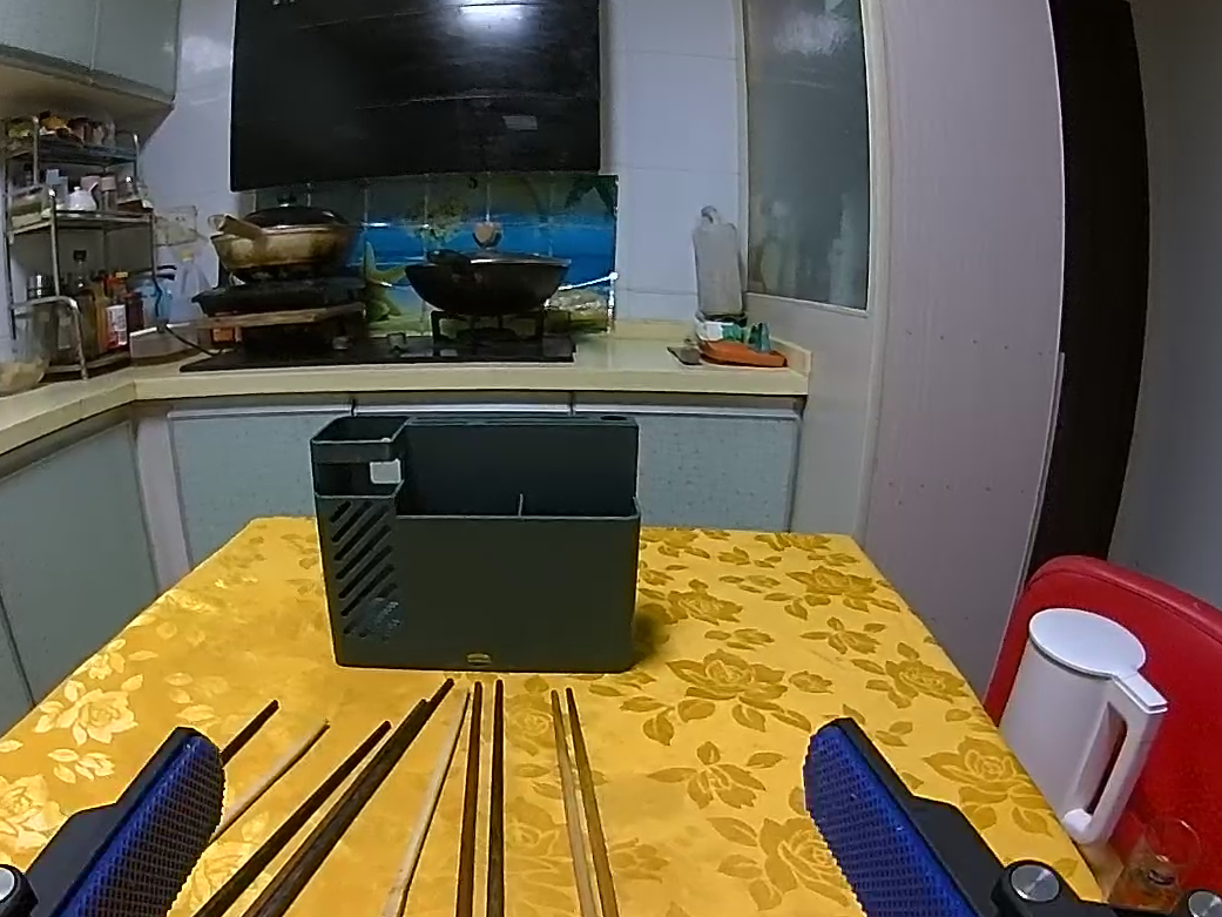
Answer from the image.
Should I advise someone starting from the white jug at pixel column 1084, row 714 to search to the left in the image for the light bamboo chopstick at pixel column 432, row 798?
yes
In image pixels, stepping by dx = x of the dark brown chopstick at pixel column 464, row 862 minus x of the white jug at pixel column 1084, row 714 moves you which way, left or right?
left
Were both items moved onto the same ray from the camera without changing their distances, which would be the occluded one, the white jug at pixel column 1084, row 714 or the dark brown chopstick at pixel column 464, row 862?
the white jug
